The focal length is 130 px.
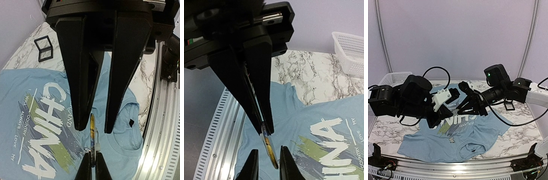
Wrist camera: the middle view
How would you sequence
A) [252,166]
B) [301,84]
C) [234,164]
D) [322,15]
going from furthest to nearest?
1. [322,15]
2. [301,84]
3. [234,164]
4. [252,166]

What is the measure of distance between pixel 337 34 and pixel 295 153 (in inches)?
23.97

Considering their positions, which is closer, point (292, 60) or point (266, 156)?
point (266, 156)

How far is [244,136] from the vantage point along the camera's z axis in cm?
36.2

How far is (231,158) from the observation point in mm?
326

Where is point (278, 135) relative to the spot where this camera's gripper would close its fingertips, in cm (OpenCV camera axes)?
(1.9, 8.2, 27.3)

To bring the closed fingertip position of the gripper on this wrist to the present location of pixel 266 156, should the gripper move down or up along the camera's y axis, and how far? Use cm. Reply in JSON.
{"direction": "down", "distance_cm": 13.4}

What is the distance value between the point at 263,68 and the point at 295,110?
1.125ft

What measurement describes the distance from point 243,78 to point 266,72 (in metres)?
0.017

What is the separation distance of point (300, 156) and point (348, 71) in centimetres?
41.5

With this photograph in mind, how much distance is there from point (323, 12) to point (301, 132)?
55.7cm

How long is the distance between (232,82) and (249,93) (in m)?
0.015

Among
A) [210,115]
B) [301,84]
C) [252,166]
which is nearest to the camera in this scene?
[252,166]

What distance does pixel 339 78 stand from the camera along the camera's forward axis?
516mm

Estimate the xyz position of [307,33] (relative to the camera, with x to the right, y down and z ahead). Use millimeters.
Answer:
(184, -299, 637)

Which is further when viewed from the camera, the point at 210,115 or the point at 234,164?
the point at 210,115

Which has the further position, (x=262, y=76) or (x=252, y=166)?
(x=262, y=76)

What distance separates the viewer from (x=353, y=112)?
0.407 m

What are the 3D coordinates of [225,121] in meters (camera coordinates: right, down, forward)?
(-0.160, 0.105, 0.402)

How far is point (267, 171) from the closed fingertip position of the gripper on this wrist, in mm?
262

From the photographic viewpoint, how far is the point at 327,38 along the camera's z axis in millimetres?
637

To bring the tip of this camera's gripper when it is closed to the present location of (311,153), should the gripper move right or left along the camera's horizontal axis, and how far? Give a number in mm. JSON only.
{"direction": "right", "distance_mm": 115}

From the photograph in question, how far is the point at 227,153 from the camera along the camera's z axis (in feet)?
1.098

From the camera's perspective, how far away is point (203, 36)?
7.4cm

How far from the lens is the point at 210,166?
30.5 centimetres

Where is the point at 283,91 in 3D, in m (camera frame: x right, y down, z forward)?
(0.034, 0.006, 0.464)

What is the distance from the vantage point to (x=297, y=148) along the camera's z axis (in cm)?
33.8
